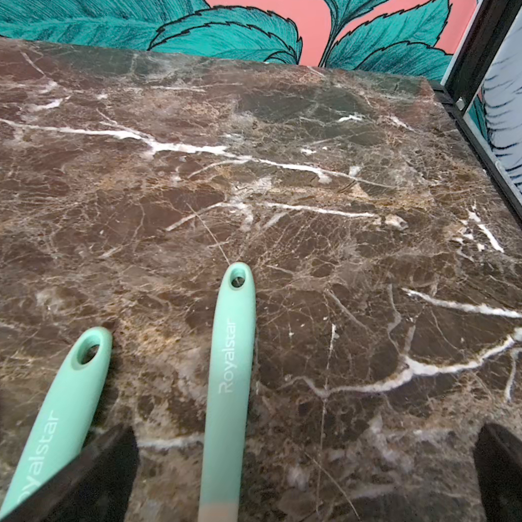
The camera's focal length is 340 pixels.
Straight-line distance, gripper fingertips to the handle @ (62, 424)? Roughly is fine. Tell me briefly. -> 11 cm in a straight line.
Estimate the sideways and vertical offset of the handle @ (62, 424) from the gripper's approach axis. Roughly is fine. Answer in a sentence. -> Shift 10 cm to the left and 3 cm down.
